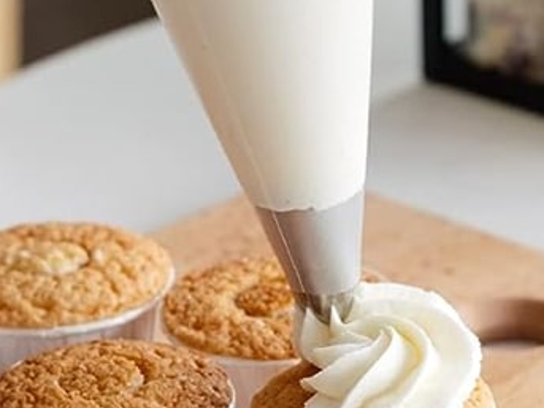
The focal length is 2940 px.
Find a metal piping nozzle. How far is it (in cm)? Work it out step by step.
Location: (319, 253)
Endpoints: (308, 208), (329, 319)
Span in the image = sqrt((329 - 308)^2 + (319 - 208)^2) = 113 px
True span: about 2.9 cm
Distance from the camera = focal length * true span / span in the image = 2940 * 2.9 / 113 = 75.5 cm
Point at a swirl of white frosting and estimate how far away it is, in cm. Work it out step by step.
Location: (389, 361)
Endpoints: (302, 381), (479, 348)
Span in the image = sqrt((479 - 302)^2 + (381 - 348)^2) = 180 px
True span: about 4.8 cm
Distance from the camera = focal length * true span / span in the image = 2940 * 4.8 / 180 = 78.4 cm
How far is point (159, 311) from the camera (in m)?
0.89
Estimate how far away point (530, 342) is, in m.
0.91
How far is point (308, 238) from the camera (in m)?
0.75
